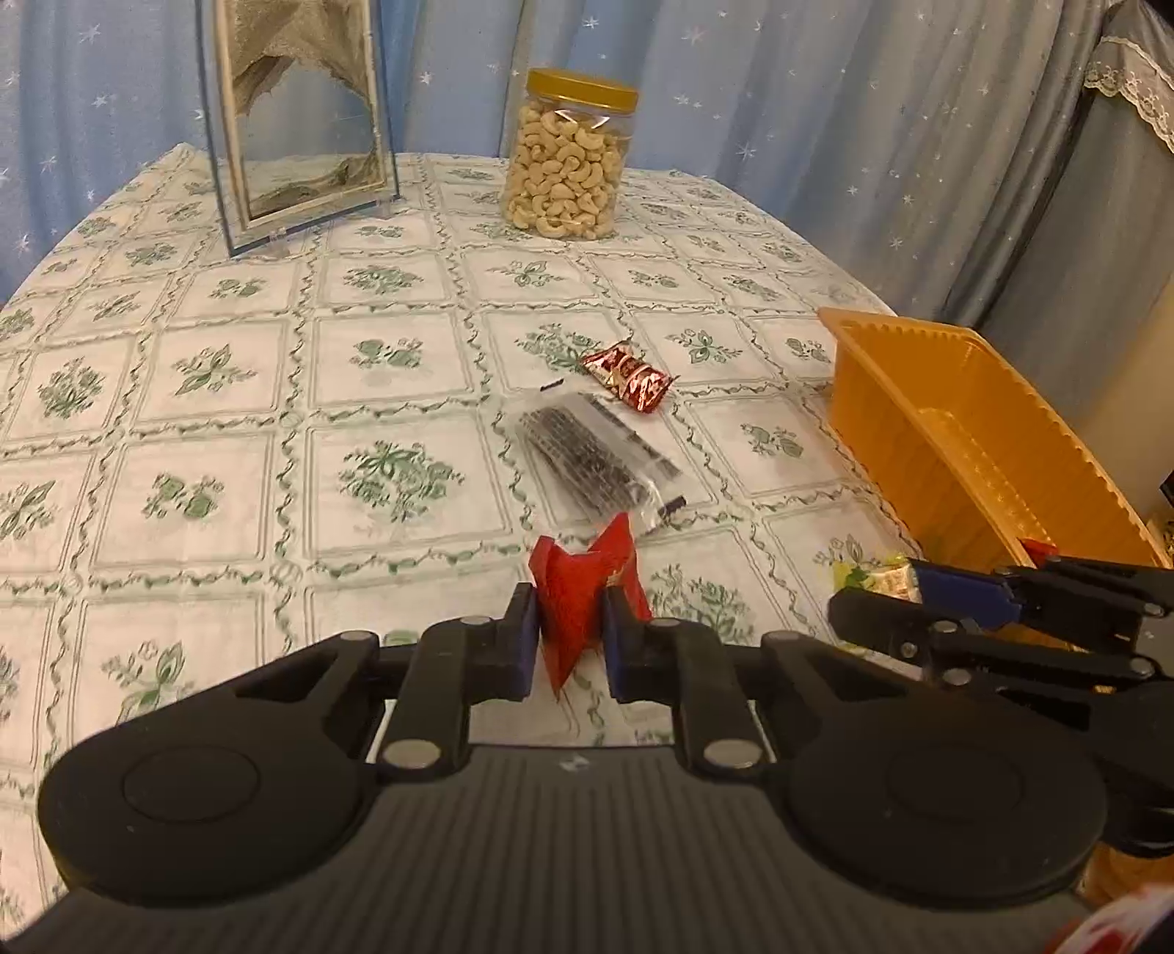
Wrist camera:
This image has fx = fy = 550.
Q1. If each object's y is its pixel distance from the top edge of the image, which is nearer zero, the red candy packet at pixel (584,591) or the shiny red-wrapped sweet?
A1. the shiny red-wrapped sweet

Q2. In a y-up frame laid over the photo, is the y component of the offset vector from the shiny red-wrapped sweet toward the red candy packet at pixel (584,591) positive or negative?
A2. negative

Q3. If a flash went off at the camera, which object would its light reach last, the shiny red-wrapped sweet or the red candy packet at pixel (584,591)?
A3. the shiny red-wrapped sweet

Q4. Considering only the shiny red-wrapped sweet and the red candy packet at pixel (584,591), is the red candy packet at pixel (584,591) in the foreground or the background?
A4. the foreground

